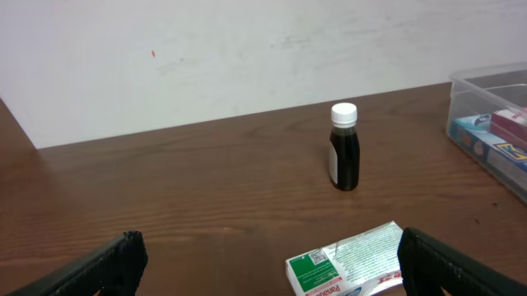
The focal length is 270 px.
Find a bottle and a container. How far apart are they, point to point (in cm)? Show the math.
Bottle: at (344, 151), depth ≈ 32.9 cm
Container: at (487, 114), depth ≈ 33.4 cm
Gap across the image ≈ 19.0 cm
Depth gap = 33.4 − 32.9 = 0.5 cm
Total distance = √(gap across the image² + depth gap²) = √(19.0² + 0.5²) = 19.0 cm
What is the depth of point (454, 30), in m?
0.542
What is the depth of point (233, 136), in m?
0.542
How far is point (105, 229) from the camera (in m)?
0.365
